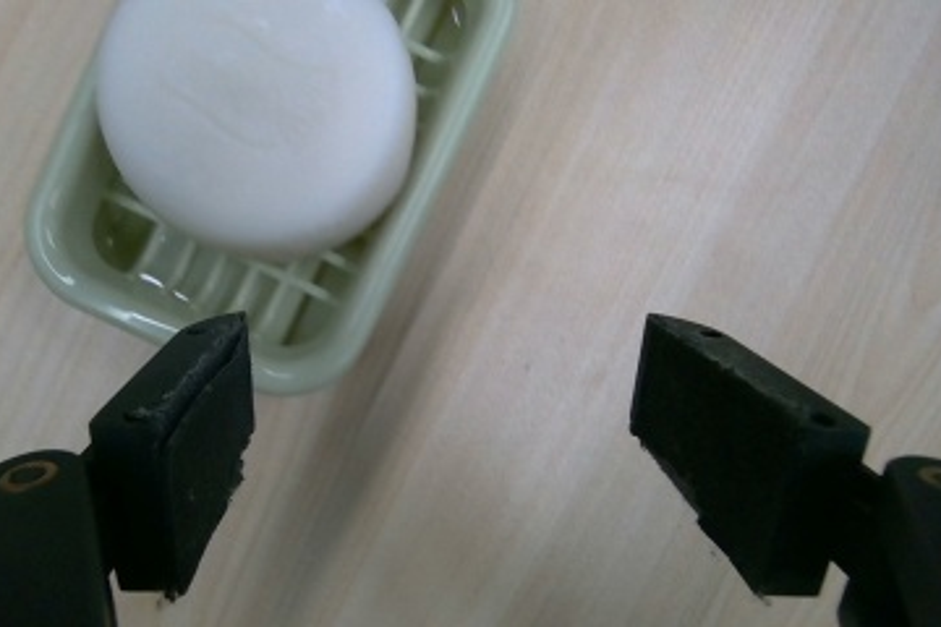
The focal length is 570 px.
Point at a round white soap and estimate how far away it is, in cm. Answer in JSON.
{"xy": [257, 87], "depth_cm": 11.1}
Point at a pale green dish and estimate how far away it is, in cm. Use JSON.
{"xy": [124, 267], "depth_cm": 14.5}
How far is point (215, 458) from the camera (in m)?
0.08
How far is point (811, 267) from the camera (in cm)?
16.8
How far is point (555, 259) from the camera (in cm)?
16.6
